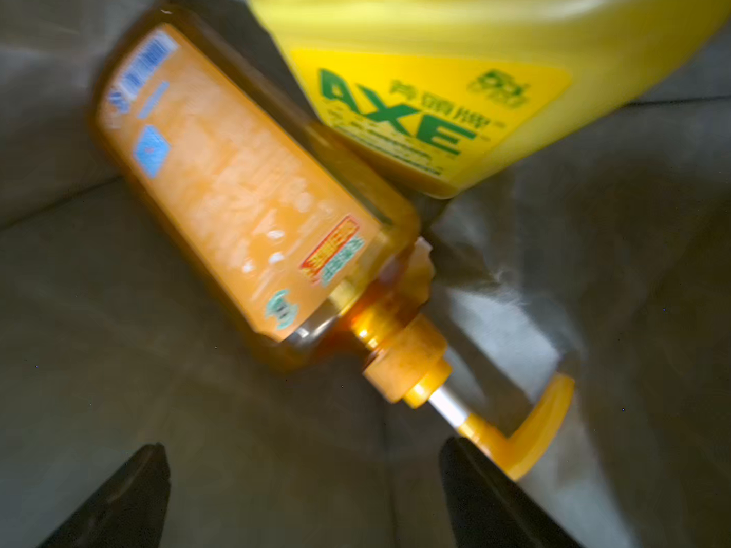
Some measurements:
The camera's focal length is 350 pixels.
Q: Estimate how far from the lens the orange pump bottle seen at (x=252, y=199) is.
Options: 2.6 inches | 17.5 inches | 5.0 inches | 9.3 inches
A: 5.0 inches
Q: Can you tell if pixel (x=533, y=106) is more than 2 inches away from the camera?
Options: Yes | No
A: Yes
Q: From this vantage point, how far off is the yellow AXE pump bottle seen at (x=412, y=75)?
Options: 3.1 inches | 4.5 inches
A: 3.1 inches
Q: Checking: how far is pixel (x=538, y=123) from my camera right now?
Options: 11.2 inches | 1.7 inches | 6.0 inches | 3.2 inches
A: 3.2 inches
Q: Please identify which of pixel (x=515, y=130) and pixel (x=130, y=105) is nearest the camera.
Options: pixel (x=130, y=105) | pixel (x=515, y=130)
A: pixel (x=515, y=130)
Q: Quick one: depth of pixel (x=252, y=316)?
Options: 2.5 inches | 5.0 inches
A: 5.0 inches
